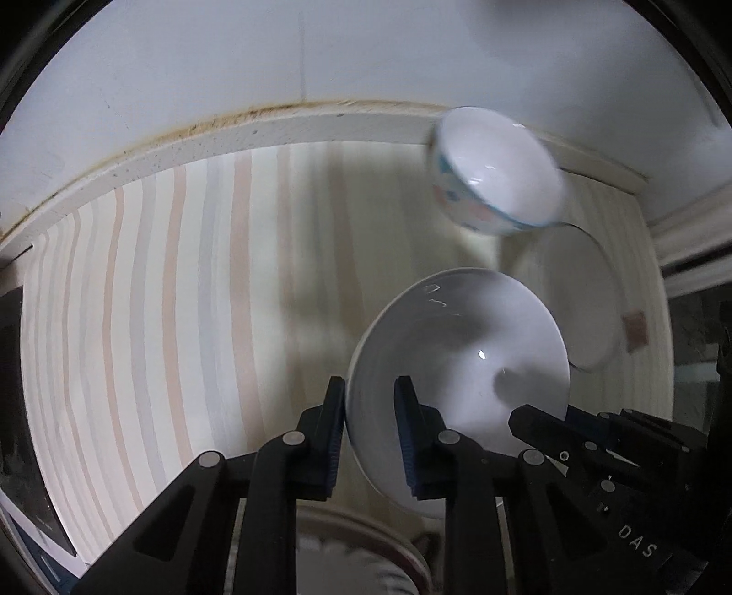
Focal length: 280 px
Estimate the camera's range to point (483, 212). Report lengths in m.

0.195 m

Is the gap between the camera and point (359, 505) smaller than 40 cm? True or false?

true

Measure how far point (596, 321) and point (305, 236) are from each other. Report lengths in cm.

31.3 cm

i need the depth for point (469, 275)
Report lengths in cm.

12.7 cm

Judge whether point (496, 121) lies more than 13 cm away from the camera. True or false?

true

